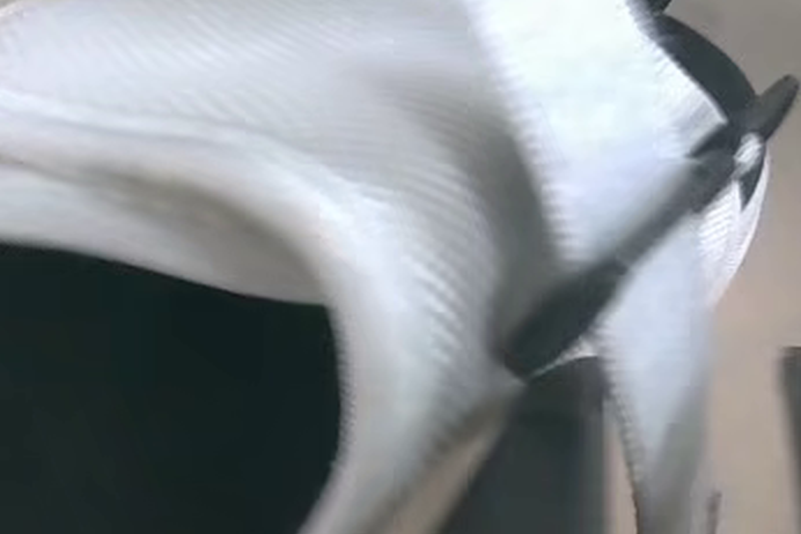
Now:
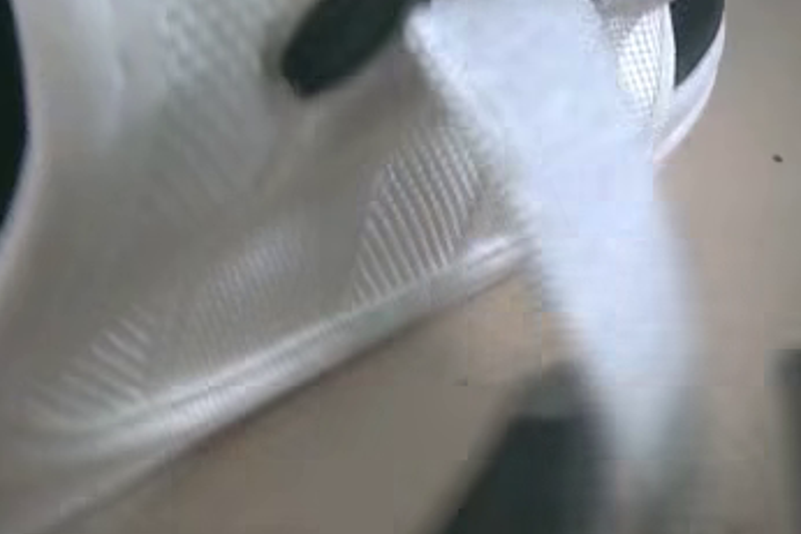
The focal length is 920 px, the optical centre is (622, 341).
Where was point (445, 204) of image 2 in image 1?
hidden
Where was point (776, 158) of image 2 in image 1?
out of view
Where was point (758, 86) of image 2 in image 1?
out of view
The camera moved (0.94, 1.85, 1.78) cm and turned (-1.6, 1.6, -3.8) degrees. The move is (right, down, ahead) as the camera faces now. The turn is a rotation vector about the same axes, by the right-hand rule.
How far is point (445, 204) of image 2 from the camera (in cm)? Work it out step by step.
Match in image 1: hidden, so can't triangulate
Depth by eye ≈ 10.9 cm
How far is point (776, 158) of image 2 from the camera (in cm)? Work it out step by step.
Match in image 1: out of view, so can't triangulate
Depth by eye ≈ 18.6 cm
